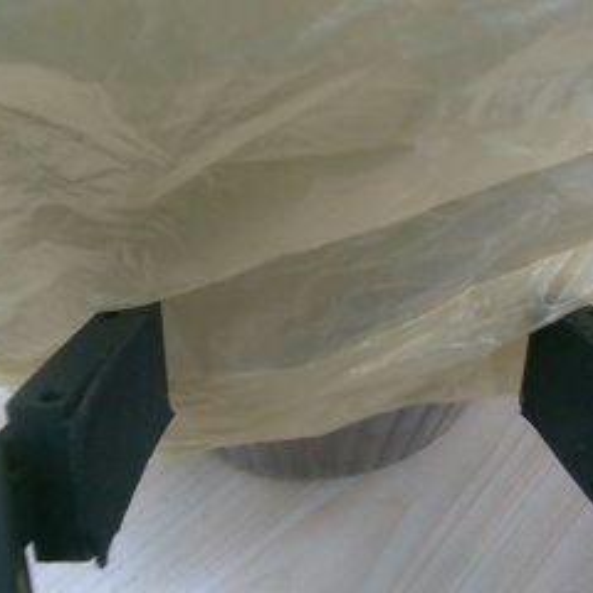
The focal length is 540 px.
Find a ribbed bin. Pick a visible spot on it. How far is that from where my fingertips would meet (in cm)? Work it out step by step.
Where the fingertips would meet: at (340, 332), depth ≈ 11.4 cm
Ribbed bin: at (307, 458), depth ≈ 21.0 cm
Ahead = object depth - fingertip depth = 21.0 - 11.4 = 9.6 cm
Right of the fingertips ≈ -0.4 cm
Down from the fingertips ≈ 5.6 cm
Distance = sqrt(ahead^2 + right^2 + down^2) = sqrt(9.6^2 + (-0.4)^2 + 5.6^2) = 11.1 cm
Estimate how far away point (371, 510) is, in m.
0.215
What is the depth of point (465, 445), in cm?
23.0
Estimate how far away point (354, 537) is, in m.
0.209
